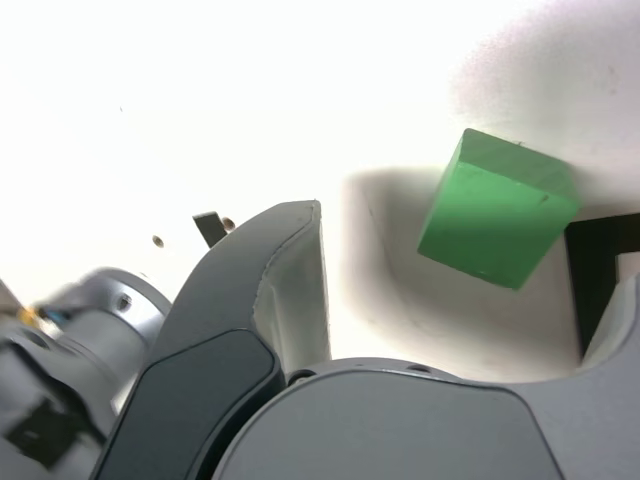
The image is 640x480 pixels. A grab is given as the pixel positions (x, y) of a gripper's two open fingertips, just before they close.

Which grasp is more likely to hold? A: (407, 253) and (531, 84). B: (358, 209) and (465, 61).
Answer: A

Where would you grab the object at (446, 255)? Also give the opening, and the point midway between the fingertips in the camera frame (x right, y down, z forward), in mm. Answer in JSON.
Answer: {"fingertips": [[452, 277], [570, 93]], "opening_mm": 88, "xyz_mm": [75, -16, 157]}

